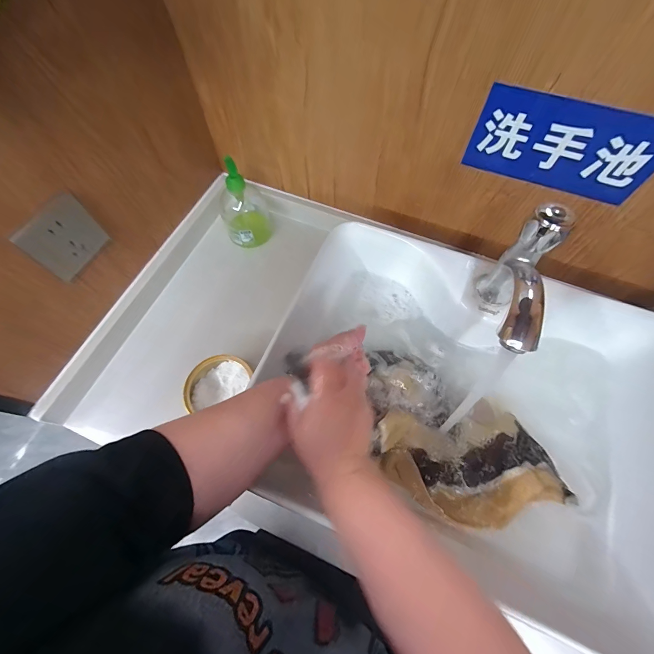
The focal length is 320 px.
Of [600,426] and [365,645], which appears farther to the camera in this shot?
[600,426]

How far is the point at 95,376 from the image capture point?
1.616ft

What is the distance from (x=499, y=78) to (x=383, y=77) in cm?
12.9

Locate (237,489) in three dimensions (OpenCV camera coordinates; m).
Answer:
(-0.082, 0.150, 0.292)

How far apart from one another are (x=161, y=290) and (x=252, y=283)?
6.24 inches

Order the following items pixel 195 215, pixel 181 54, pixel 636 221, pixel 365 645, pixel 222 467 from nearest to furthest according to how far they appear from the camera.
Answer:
pixel 365 645 → pixel 222 467 → pixel 636 221 → pixel 181 54 → pixel 195 215

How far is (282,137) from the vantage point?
516 mm

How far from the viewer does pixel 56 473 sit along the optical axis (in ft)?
0.76

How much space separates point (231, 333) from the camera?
57.5 cm

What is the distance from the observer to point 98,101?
394 millimetres

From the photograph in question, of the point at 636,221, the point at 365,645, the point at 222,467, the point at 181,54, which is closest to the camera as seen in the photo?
the point at 365,645

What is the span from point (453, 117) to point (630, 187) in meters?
0.22

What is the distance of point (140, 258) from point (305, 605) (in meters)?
0.52

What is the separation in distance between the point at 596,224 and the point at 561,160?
111 mm

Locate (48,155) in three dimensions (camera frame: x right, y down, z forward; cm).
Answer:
(-31.8, -19.5, 36.2)

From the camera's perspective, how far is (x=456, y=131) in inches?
15.73

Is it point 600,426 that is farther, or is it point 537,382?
point 537,382

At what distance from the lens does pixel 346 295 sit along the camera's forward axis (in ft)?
1.55

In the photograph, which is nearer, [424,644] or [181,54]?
[424,644]

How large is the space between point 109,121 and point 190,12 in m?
0.17

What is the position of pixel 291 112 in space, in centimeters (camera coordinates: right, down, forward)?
(-5.3, -31.7, 47.0)

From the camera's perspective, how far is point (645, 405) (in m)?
0.38

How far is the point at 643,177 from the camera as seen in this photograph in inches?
14.16
